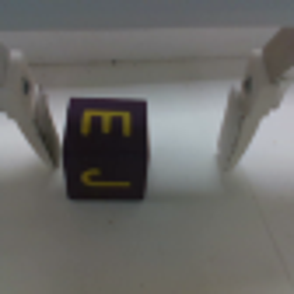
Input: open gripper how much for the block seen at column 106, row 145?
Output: 31 mm.
